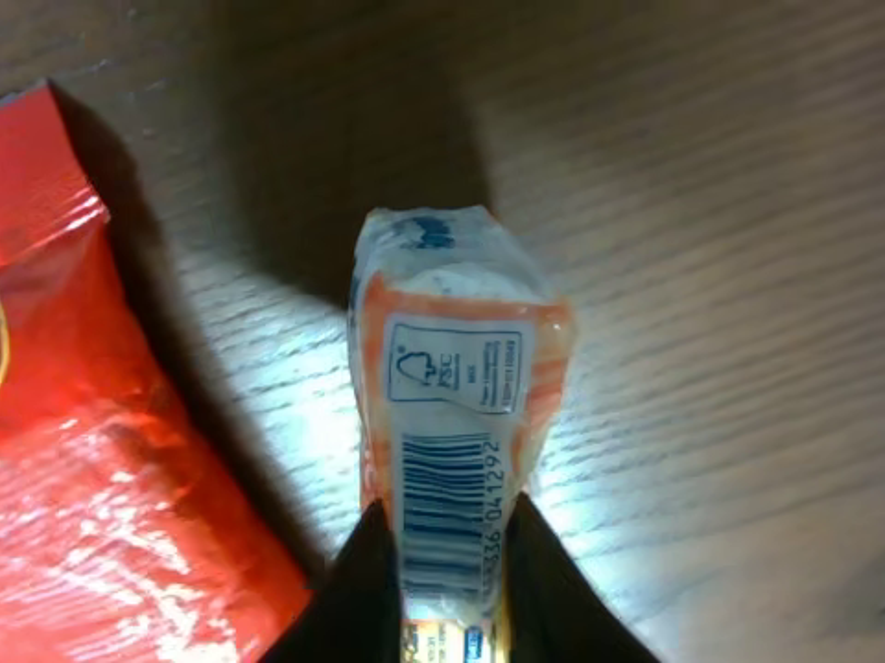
(1) What's the along-axis gap between the gripper tips and the red packet near 2,424? Reply in plain English.
Solution: Roughly 0.010 metres.
(2) Relative to the hand, does the red packet near 2,424 fall on the left or right? Reply in plain English.
Solution: Left for the red packet near 2,424.
(3) Where is the small orange-and-white packet near 458,376 left-right relative to the gripper fingers, and how far? Reply in plain English.
Solution: Probably 0.003 metres to the right.
(4) wrist view, fingers at the red packet near 2,424, up or down? Reply in plain English.
Solution: Go up to aim at the red packet near 2,424.
